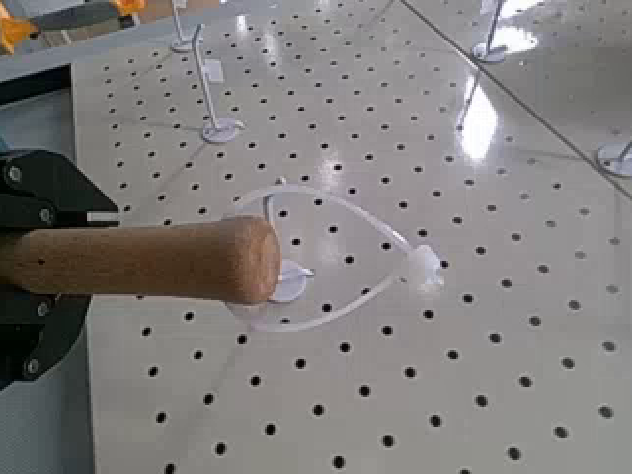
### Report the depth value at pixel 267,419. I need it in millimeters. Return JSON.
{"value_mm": 240}

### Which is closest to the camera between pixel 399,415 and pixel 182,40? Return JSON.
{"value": "pixel 399,415"}

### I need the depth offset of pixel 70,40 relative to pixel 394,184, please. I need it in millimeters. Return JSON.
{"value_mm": 88}

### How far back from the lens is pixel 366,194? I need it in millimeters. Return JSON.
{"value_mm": 339}

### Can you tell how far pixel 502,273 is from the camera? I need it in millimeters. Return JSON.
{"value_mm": 292}

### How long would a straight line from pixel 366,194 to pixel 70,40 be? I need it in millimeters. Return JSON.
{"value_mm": 355}

